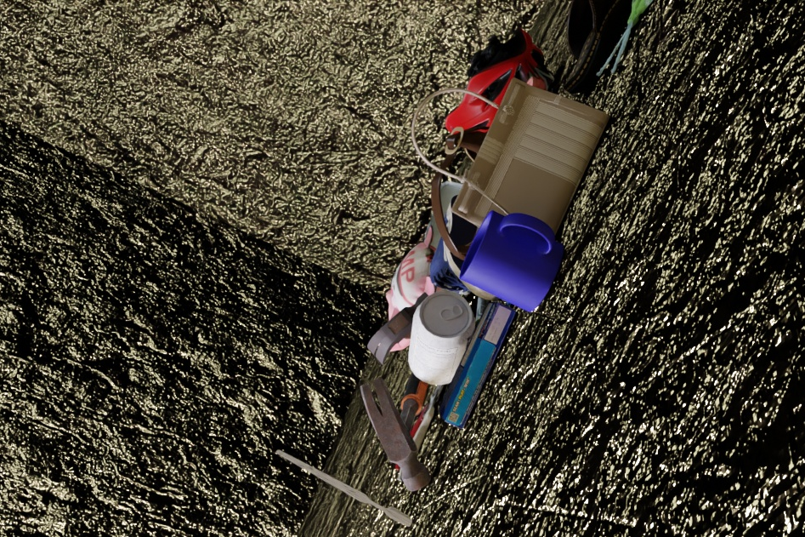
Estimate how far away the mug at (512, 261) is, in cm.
81.0
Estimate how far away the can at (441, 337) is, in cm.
101.3
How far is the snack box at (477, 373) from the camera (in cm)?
92.2
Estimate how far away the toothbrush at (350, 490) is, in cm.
92.8
